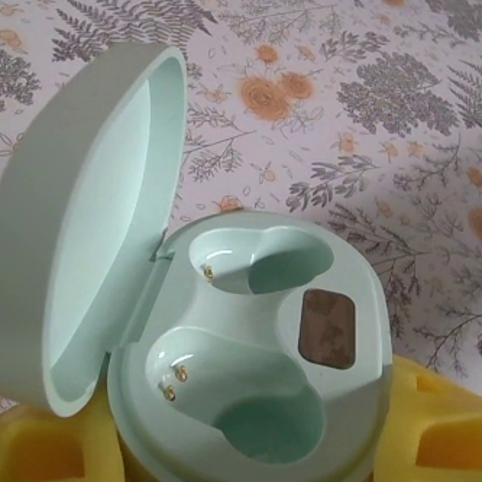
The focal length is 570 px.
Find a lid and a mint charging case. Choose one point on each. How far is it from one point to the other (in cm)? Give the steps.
Lid: pixel (94, 233), depth ≈ 9.0 cm
Mint charging case: pixel (236, 332), depth ≈ 8.5 cm
Gap across the image ≈ 2.7 cm
Depth gap = 9.0 - 8.5 = 0.5 cm
Total distance = √(gap across the image² + depth gap²) = √(2.7² + 0.5²) = 2.7 cm
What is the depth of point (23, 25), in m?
0.398
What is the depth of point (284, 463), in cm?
7.4
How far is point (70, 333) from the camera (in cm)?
8.2
